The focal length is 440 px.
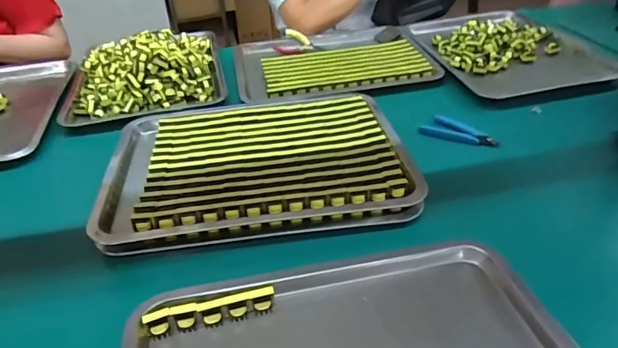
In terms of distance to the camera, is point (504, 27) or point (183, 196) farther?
point (504, 27)

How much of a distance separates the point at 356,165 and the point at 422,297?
0.641 feet

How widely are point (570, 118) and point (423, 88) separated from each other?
247 millimetres

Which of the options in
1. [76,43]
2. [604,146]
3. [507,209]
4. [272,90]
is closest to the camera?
[604,146]

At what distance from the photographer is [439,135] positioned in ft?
2.288

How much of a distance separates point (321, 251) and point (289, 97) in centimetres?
28.6

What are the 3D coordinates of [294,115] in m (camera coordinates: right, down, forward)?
(-0.023, -0.091, 0.682)

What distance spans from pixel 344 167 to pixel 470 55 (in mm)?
485

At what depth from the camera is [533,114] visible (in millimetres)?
742

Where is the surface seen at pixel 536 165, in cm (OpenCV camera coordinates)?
(36.1, -1.3, 70.2)

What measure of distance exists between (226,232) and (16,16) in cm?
90.2

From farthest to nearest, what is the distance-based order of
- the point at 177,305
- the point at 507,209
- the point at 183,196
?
the point at 507,209, the point at 183,196, the point at 177,305

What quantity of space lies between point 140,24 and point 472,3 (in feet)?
6.666

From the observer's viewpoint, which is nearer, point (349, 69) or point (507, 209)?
point (507, 209)

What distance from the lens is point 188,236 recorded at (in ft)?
1.716

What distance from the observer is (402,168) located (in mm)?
559

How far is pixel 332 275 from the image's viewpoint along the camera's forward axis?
500mm

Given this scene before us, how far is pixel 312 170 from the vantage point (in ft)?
1.822

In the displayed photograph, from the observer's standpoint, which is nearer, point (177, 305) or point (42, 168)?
point (177, 305)

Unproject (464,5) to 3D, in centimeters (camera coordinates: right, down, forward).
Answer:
(42.3, -46.0, 120.9)

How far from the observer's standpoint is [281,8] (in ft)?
3.796

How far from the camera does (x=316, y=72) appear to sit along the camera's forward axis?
864 millimetres

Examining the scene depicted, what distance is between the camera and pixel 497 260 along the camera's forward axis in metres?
0.466
